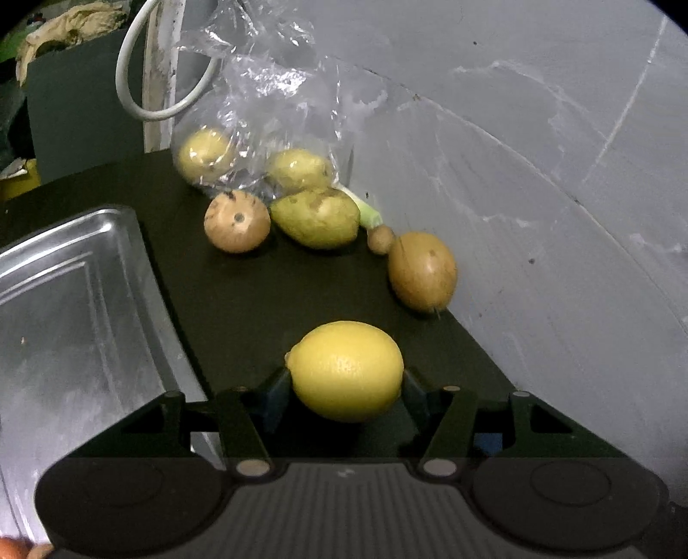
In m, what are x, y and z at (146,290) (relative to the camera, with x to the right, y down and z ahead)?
(-0.132, -0.005, 0.181)

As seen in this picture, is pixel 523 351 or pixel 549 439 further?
pixel 523 351

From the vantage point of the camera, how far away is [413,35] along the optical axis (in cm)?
19.0

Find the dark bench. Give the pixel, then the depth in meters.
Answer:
(258, 296), 0.223 meters

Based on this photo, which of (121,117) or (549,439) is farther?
(121,117)

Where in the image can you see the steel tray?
(72,301)

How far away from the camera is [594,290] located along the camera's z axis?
6.44 inches

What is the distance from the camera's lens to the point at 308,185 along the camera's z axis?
274 mm

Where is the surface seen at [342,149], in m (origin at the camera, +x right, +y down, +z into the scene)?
(-0.004, -0.144, 0.287)

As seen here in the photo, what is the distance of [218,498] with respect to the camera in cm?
4.7

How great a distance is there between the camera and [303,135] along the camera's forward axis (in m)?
0.27

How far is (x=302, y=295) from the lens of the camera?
235mm

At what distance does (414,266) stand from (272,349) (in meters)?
0.11

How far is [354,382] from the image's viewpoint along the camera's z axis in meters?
0.14

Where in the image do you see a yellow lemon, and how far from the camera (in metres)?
[345,370], 0.139 metres

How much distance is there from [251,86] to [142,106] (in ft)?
1.61

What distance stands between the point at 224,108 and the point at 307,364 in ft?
0.78

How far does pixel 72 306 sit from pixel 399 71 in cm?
31.7

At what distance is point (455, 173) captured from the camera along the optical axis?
0.22 meters
